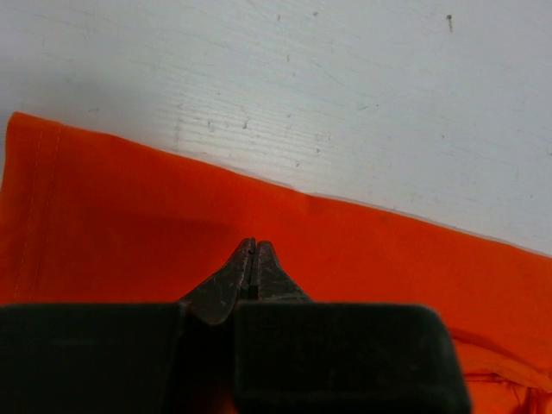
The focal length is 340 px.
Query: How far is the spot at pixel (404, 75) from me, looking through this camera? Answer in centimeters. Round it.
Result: It's 20 cm away.
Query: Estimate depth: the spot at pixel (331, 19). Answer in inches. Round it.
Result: It's roughly 7 in from the lens.
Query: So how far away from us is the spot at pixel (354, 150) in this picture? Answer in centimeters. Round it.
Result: The spot at pixel (354, 150) sits about 19 cm away.
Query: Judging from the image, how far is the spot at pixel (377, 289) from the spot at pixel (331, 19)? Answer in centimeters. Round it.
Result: They're about 16 cm apart.
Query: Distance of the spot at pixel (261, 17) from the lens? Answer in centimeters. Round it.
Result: Maybe 16 cm.
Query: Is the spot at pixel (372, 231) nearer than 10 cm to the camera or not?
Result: No
